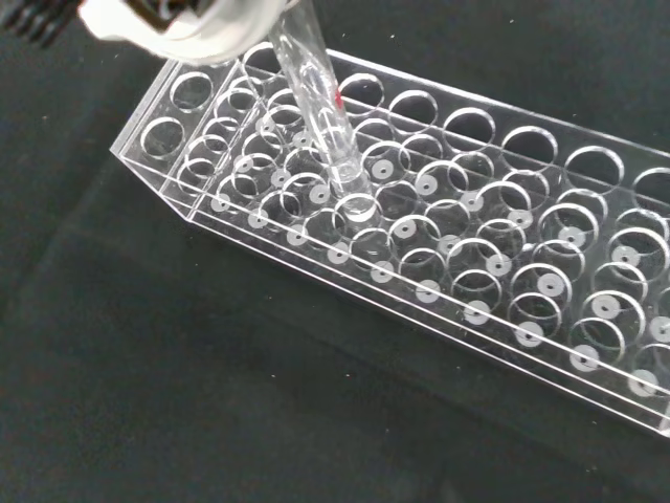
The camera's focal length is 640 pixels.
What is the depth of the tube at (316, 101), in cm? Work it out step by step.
Actual span ≈ 1.5 cm
Edges: (299, 107), (339, 94)
Span in pixels = √((339 − 299)² + (107 − 94)²) = 42 px
Depth = focal length × actual span ÷ span in pixels = 640 × 1.5 ÷ 42 = 22.9 cm
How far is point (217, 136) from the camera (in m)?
0.324
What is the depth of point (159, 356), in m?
0.315
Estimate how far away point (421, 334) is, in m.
0.293
